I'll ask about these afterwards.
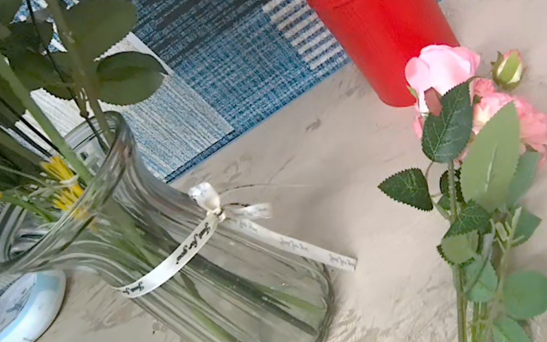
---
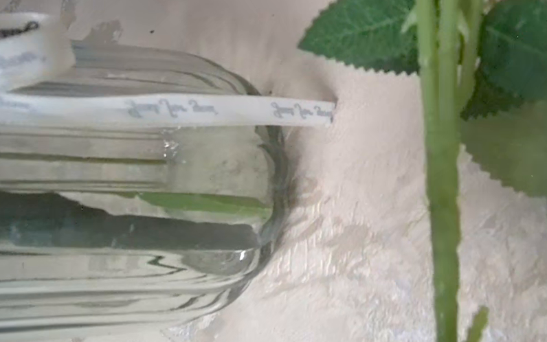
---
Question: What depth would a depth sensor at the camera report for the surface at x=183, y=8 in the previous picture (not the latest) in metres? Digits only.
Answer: 0.595

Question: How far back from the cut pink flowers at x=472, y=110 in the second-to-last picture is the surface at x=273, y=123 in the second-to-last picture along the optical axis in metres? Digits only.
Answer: 0.315

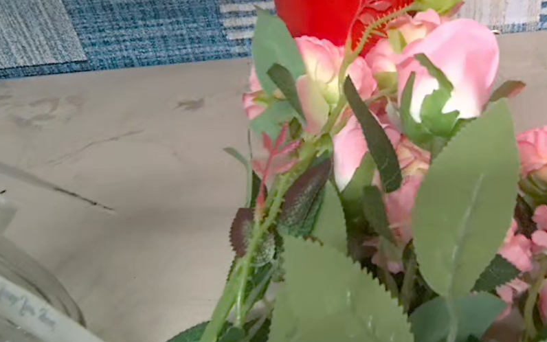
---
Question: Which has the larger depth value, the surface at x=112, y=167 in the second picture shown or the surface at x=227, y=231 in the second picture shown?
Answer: surface at x=227, y=231 in the second picture shown

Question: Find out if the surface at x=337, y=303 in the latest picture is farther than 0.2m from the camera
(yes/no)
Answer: No

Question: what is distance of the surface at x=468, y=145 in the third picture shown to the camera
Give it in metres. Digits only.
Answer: 0.161

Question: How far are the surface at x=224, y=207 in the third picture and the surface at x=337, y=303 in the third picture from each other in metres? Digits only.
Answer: 0.177

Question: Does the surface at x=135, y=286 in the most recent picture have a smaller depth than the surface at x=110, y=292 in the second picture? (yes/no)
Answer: No

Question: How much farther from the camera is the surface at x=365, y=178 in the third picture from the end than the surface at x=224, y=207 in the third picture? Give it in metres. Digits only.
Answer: 0.135

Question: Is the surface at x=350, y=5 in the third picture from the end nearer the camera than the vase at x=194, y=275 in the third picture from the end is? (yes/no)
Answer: No

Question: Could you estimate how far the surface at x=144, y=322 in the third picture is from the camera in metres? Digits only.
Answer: 0.274

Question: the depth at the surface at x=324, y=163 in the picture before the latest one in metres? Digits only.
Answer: 0.197

